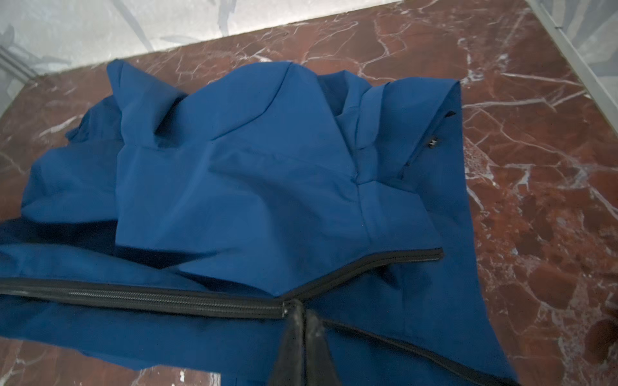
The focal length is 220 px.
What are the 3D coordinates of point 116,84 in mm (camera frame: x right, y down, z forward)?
(-210, -118, 248)

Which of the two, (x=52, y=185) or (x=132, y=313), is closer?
(x=132, y=313)

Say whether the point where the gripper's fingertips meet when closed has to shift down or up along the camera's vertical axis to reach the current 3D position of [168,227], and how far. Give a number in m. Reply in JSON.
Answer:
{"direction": "up", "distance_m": 0.026}

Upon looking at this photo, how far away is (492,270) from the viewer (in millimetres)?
212

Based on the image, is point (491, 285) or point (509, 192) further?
point (509, 192)

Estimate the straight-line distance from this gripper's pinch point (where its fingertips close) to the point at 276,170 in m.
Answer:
0.14

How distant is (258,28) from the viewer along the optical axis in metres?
0.48

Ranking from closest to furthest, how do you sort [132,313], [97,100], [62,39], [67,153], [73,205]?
[132,313], [73,205], [67,153], [97,100], [62,39]

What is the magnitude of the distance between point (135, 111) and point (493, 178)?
0.40 m

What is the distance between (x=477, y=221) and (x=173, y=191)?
30.6 cm

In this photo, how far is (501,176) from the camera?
0.25 meters

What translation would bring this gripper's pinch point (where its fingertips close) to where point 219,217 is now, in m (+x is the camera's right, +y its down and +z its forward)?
(-0.063, -0.034, 0.076)

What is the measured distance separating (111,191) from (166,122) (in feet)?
0.29

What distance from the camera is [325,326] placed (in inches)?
5.30

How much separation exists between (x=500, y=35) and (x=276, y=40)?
369 mm

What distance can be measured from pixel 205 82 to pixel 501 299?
1.711 feet

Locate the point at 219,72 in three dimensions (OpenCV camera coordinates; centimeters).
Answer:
(-16.0, -22.5, 42.6)

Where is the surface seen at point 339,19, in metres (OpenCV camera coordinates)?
(0.073, -0.316, 0.418)

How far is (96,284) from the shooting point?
0.13 m

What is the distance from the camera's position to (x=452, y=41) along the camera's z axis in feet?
1.12

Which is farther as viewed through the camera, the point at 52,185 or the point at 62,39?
the point at 62,39

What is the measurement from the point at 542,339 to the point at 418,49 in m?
0.37

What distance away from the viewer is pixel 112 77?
0.25 metres

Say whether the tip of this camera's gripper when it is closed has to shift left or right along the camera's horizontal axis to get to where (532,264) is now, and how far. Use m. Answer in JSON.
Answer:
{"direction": "right", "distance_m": 0.222}

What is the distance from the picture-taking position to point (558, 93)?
27.3cm

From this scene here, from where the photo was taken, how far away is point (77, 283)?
0.422ft

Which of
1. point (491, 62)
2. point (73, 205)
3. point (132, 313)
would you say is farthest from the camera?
point (491, 62)
